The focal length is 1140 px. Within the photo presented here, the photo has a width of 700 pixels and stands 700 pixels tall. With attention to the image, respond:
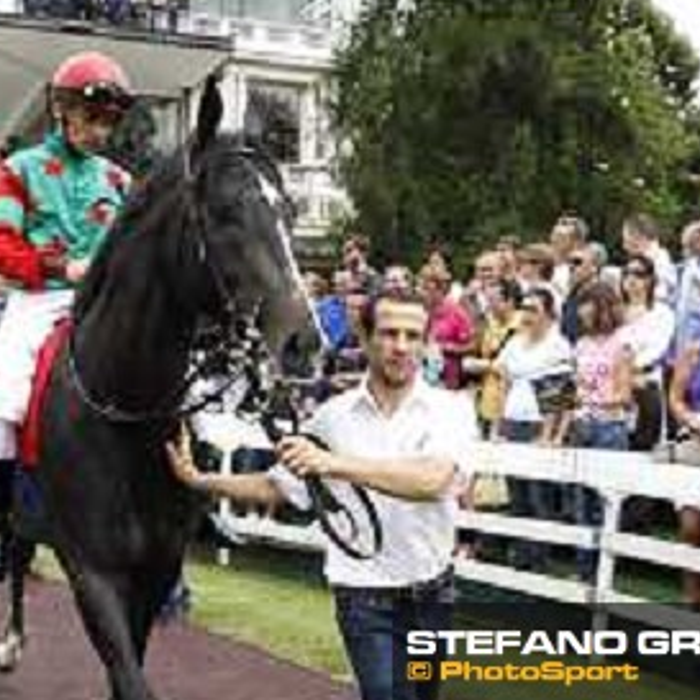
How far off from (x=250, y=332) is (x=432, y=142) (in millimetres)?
16588

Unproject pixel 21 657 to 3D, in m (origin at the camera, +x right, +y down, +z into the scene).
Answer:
(-1.79, 1.67, 5.98)

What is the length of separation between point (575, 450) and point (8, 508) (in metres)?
3.62

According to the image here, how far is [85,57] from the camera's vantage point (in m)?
4.21

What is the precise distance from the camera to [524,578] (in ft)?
23.0

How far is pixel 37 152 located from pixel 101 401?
1.20 m

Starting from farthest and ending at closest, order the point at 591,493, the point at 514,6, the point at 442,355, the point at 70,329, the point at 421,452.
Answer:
the point at 514,6 > the point at 442,355 > the point at 591,493 > the point at 70,329 > the point at 421,452

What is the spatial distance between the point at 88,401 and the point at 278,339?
3.31 ft

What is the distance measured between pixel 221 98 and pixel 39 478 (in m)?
1.53

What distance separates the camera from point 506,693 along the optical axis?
17.0ft

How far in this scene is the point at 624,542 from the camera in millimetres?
6373

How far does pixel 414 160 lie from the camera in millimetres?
19322

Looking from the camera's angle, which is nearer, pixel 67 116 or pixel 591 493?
pixel 67 116

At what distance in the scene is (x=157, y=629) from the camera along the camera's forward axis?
21.7 feet

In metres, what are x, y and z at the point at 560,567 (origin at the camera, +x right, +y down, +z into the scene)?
(1.39, 1.45, 7.64)

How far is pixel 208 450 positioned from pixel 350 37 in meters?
13.0

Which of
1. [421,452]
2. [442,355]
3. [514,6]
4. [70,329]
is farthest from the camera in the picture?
[514,6]

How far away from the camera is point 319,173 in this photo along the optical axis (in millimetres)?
22014

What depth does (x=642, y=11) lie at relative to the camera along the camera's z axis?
66.8 feet

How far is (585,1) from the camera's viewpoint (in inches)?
727

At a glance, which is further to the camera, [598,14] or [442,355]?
[598,14]

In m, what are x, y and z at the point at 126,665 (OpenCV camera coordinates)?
(-0.70, 0.98, 3.46)

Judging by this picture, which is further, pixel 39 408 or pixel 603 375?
pixel 603 375
